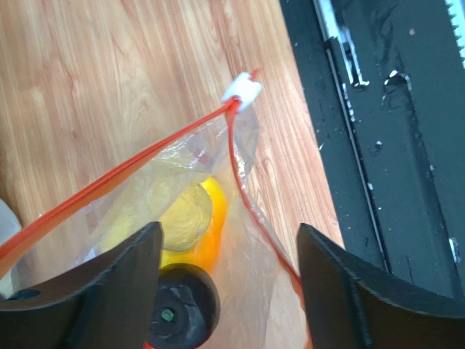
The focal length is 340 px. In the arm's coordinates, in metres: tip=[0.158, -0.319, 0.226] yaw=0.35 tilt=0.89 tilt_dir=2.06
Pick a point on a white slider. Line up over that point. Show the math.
White slider: pixel (242, 88)
Going straight down, the gripper lands at: (263, 209)
Error right in the picture ≈ -0.024 m
Error up in the picture ≈ 0.130 m
Picture right, in the arm's axes = (cos(yaw), sin(yaw)) = (cos(0.35), sin(0.35)) = (0.939, 0.343)
Picture up, in the arm's axes = (-sin(yaw), cos(yaw)) = (-0.343, 0.939)
Move = error right × picture right + error up × picture up = -0.024 × (0.939, 0.343) + 0.130 × (-0.343, 0.939) = (-0.067, 0.114) m
Goal = tip + move = (0.158, -0.319) + (-0.067, 0.114) = (0.091, -0.205) m
Length of the move = √((-0.067)² + 0.114²) = 0.132 m
Lined up to begin with (within 0.02 m)? 0.132 ≥ 0.02, so no
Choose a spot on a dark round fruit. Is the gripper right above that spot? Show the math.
Dark round fruit: pixel (181, 310)
Going straight down, the gripper lands at: (263, 209)
Error right in the picture ≈ -0.042 m
Error up in the picture ≈ -0.058 m
Picture right, in the arm's axes = (cos(yaw), sin(yaw)) = (cos(0.35), sin(0.35)) = (0.939, 0.343)
Picture up, in the arm's axes = (-sin(yaw), cos(yaw)) = (-0.343, 0.939)
Move = error right × picture right + error up × picture up = -0.042 × (0.939, 0.343) + (-0.058) × (-0.343, 0.939) = (-0.020, -0.069) m
Goal = tip + move = (0.158, -0.319) + (-0.020, -0.069) = (0.138, -0.388) m
Length of the move = √((-0.020)² + (-0.069)²) = 0.072 m
Lined up (within 0.02 m)? 0.072 ≥ 0.02, so no
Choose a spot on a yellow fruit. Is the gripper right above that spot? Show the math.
Yellow fruit: pixel (187, 216)
Going straight down, the gripper lands at: (263, 209)
Error right in the picture ≈ -0.080 m
Error up in the picture ≈ -0.008 m
Picture right, in the arm's axes = (cos(yaw), sin(yaw)) = (cos(0.35), sin(0.35)) = (0.939, 0.343)
Picture up, in the arm's axes = (-sin(yaw), cos(yaw)) = (-0.343, 0.939)
Move = error right × picture right + error up × picture up = -0.080 × (0.939, 0.343) + (-0.008) × (-0.343, 0.939) = (-0.072, -0.035) m
Goal = tip + move = (0.158, -0.319) + (-0.072, -0.035) = (0.086, -0.354) m
Length of the move = √((-0.072)² + (-0.035)²) = 0.080 m
Lined up (within 0.02 m)? 0.080 ≥ 0.02, so no
